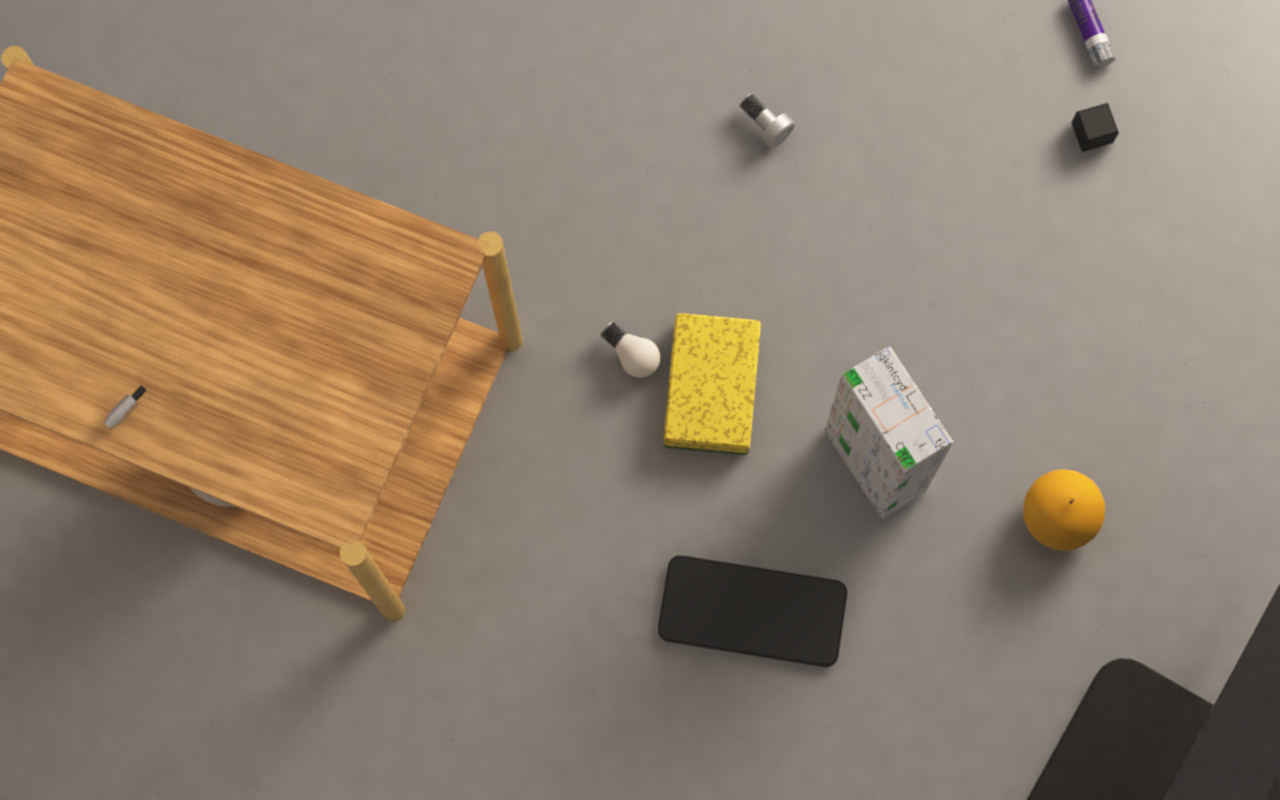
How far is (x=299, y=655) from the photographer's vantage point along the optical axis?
1866 mm

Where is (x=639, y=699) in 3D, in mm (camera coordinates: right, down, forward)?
(0, 237, 1856)

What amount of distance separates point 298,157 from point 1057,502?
0.687 m

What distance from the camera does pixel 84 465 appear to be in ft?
6.219

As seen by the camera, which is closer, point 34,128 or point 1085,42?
point 34,128

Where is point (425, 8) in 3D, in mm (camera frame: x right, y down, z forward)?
(-182, -333, 1998)

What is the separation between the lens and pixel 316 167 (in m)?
1.964

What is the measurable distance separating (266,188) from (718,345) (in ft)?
1.338

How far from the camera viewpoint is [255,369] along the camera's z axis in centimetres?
165.2

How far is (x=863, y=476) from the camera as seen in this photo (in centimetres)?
186.3

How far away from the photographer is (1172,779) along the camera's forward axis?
1.828 meters

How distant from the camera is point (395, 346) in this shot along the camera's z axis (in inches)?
65.17

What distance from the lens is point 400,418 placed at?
1643 millimetres

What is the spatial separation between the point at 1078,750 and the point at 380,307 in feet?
2.130

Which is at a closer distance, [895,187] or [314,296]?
[314,296]

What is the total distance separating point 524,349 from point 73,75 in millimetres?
453
